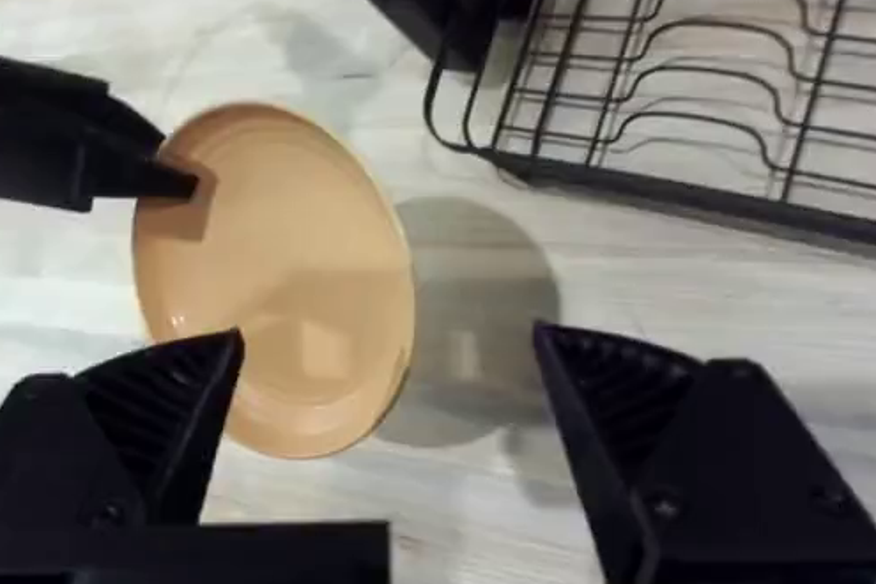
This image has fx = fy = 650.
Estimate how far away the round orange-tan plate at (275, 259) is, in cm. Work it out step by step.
Physical size ≈ 17.2 cm
Edge pixels: (168, 139), (385, 413)
Size in the image = sqrt((385 - 168)^2 + (413 - 139)^2) = 350 px
Depth = focal length * physical size / size in the image = 650 * 17.2 / 350 = 31.9 cm
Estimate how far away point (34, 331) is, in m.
0.62
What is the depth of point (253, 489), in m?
0.49
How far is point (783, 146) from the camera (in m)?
0.38
